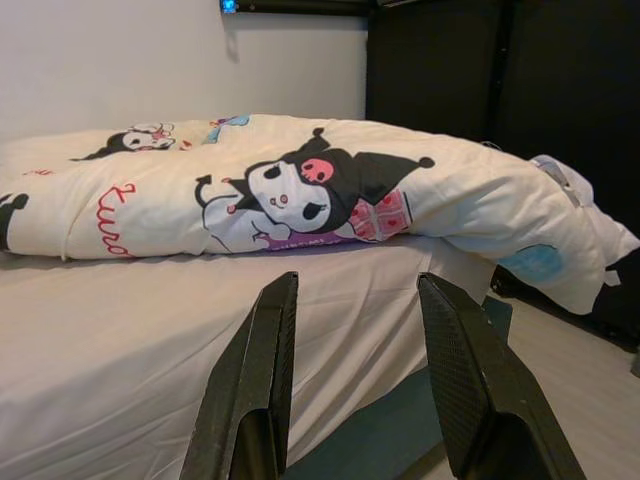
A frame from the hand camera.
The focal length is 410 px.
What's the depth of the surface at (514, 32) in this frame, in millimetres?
997 mm.
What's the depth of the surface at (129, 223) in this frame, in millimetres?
469 mm.
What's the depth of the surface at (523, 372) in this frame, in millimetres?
73 mm.
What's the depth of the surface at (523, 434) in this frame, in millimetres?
64 mm.
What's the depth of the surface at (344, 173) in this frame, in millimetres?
473 mm.
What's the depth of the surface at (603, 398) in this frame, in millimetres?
919 mm.
